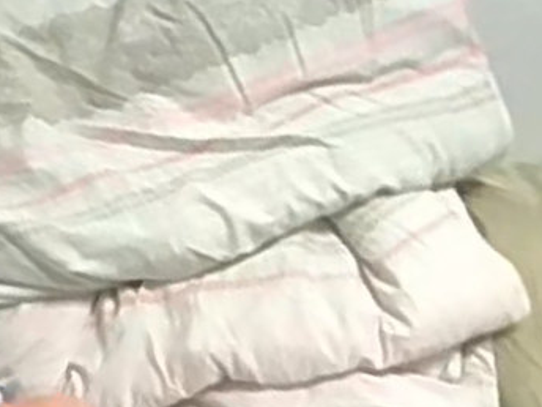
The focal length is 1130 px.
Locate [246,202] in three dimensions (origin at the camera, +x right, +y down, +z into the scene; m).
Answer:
(-0.028, -0.001, 1.268)

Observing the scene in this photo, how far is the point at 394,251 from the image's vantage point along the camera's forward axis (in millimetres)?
1310

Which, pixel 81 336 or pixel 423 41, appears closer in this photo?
pixel 81 336

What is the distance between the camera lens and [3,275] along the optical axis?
1261 millimetres

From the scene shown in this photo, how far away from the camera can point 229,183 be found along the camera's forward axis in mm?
1276

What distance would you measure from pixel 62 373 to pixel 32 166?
243 mm

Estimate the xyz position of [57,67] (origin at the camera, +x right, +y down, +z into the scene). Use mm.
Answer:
(-259, -164, 1369)

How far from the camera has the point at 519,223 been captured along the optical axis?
4.849ft

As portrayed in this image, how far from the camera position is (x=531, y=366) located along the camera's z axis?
1.308 m

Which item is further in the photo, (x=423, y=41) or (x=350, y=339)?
(x=423, y=41)

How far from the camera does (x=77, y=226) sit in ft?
4.081

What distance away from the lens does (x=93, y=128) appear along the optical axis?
1346 mm

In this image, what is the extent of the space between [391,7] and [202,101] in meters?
0.257

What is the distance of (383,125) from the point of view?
4.473 feet

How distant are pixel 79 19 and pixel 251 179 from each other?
12.10 inches

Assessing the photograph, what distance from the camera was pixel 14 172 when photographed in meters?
1.306

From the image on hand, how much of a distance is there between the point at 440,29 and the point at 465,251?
0.293 metres

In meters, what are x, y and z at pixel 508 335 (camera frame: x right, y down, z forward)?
(0.277, 0.155, 1.347)

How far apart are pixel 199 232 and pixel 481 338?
35.2cm

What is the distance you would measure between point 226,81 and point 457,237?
32.8cm
